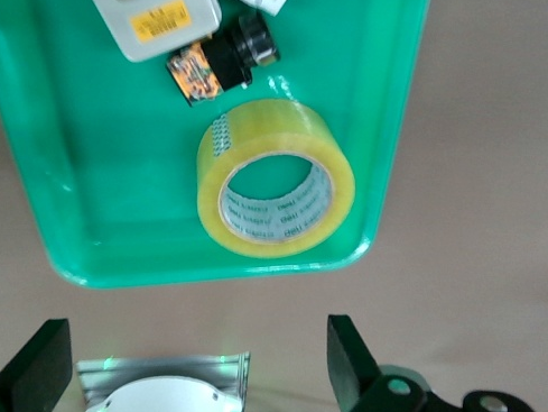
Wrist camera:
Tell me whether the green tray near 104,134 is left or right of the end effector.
left

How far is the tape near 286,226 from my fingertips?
184 millimeters

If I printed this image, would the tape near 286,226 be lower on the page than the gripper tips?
no

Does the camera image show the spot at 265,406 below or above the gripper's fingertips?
below

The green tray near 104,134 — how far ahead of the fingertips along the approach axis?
159 millimeters

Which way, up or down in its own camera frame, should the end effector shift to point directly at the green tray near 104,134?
up

